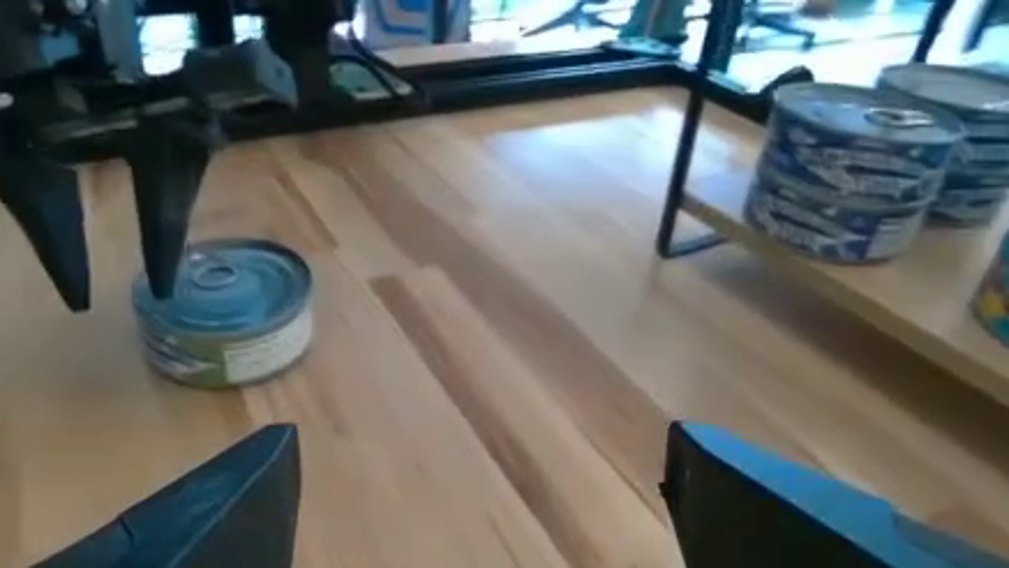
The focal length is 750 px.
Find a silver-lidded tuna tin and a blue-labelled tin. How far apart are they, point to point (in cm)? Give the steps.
Silver-lidded tuna tin: pixel (227, 333), depth ≈ 33.1 cm
Blue-labelled tin: pixel (862, 142), depth ≈ 34.0 cm
Gap in the image plane ≈ 30.0 cm
Depth gap = 34.0 − 33.1 = 0.9 cm
Straight-line distance = √(gap in the image plane² + depth gap²) = √(30.0² + 0.9²) = 30.0 cm
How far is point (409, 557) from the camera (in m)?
0.277
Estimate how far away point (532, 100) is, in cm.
68.9
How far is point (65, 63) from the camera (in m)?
0.294
